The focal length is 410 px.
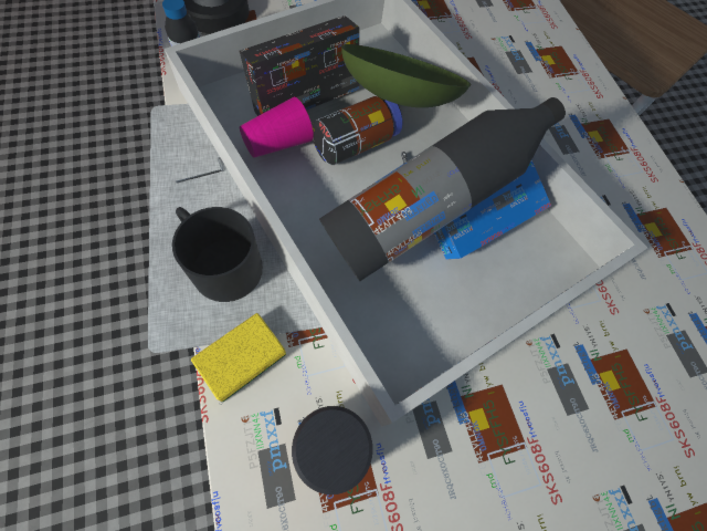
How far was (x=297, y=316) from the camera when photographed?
1.739 ft

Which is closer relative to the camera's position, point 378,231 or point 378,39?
point 378,231

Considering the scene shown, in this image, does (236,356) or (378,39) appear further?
(378,39)

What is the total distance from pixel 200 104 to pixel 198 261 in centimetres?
21.6

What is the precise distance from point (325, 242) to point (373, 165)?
15.4cm

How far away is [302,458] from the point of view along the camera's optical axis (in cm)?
36.6

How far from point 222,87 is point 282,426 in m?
0.533

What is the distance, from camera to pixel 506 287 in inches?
22.42

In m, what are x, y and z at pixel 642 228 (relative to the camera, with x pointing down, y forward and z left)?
(-0.057, 0.632, -0.443)

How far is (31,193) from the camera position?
1404 mm

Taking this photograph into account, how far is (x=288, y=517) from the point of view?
441 millimetres

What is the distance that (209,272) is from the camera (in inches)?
21.28

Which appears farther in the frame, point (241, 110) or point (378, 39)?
point (378, 39)

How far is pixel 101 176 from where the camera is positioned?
4.765 feet

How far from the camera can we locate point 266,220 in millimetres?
515

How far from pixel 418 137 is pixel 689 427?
53.8cm

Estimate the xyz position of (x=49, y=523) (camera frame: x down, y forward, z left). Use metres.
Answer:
(0.647, 1.034, 0.764)

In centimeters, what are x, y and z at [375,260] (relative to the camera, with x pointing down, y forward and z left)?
(-0.6, 45.7, -2.4)

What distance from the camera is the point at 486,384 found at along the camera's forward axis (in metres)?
0.516

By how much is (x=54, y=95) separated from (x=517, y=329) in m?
1.880

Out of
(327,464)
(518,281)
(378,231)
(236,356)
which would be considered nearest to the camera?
(327,464)

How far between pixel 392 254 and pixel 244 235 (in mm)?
201

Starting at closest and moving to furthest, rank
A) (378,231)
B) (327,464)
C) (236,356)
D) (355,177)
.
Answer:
(327,464) < (378,231) < (236,356) < (355,177)
